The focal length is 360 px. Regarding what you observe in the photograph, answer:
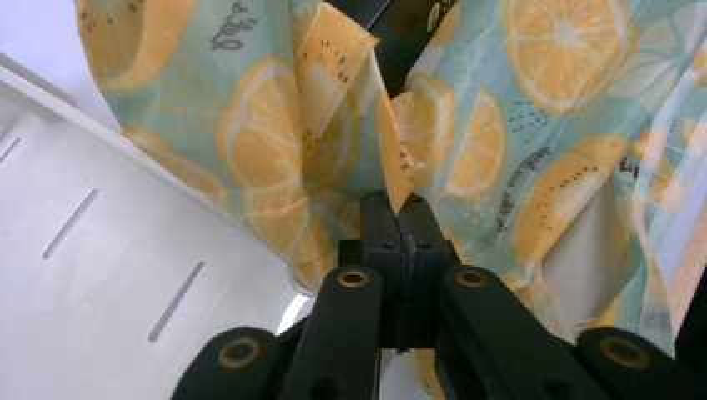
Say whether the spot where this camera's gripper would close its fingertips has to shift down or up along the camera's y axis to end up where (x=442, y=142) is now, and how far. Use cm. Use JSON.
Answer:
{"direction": "up", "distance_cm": 2.2}

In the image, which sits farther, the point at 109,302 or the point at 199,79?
the point at 109,302

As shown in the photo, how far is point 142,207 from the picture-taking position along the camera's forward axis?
153 mm

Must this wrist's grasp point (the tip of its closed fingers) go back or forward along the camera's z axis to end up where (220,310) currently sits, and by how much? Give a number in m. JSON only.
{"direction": "forward", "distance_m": 0.025}

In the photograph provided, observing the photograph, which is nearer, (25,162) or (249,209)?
(249,209)

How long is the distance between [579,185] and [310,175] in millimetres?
73

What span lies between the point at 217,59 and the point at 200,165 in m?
0.023

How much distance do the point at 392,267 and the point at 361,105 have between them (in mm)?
37

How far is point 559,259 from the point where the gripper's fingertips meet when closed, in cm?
6.7

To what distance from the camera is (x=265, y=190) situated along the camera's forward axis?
7.9 cm

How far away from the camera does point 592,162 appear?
100mm

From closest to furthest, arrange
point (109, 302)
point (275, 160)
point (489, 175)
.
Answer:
point (275, 160) → point (489, 175) → point (109, 302)

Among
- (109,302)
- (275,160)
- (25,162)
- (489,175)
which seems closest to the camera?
(275,160)

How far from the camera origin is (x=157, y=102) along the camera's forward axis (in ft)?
0.238

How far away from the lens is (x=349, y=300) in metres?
0.065

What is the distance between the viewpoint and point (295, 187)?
0.079 m

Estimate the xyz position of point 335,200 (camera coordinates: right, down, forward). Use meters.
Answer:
(-0.004, 0.000, 0.097)

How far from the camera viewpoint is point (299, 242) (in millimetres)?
85

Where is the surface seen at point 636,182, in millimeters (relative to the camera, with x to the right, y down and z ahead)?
(100, -6, 126)

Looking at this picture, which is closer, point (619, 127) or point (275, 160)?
point (275, 160)

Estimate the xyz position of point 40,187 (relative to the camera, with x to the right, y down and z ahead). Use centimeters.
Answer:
(-14.2, -0.5, 16.3)

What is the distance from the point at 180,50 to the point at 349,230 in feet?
0.195

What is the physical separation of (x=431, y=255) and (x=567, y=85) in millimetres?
66

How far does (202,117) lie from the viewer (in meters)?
0.074

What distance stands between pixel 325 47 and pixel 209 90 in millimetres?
26

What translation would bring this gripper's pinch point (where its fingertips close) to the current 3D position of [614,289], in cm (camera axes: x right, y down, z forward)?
(8.0, 2.4, 1.1)

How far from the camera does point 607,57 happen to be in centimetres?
10.2
